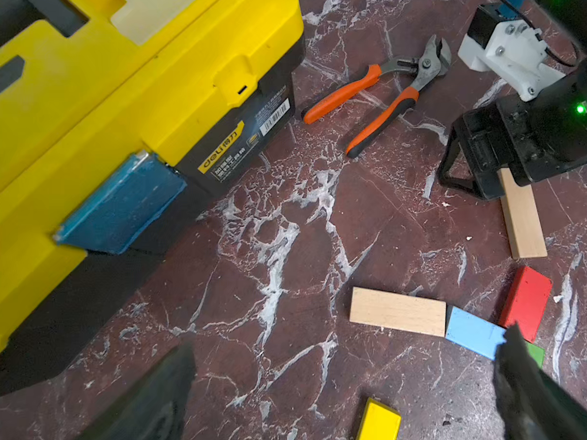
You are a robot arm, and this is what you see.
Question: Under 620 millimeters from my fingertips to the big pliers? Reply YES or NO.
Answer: YES

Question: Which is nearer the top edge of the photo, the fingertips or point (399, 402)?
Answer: the fingertips

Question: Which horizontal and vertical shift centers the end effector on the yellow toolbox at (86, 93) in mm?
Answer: 143 millimeters to the left; 43 millimeters up

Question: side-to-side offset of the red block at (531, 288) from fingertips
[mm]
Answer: 185 millimeters to the right

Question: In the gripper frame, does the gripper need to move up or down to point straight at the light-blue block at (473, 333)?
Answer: down

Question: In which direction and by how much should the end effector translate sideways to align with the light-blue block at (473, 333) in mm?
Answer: 123 millimeters to the right

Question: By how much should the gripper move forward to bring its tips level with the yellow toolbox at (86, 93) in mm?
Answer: approximately 119 millimeters

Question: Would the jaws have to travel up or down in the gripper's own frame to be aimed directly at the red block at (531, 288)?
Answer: down

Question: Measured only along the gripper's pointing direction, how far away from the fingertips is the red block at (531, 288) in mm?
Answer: approximately 173 millimeters

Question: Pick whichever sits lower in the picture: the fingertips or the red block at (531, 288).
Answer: the fingertips

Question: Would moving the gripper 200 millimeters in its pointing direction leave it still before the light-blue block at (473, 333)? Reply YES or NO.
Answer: NO

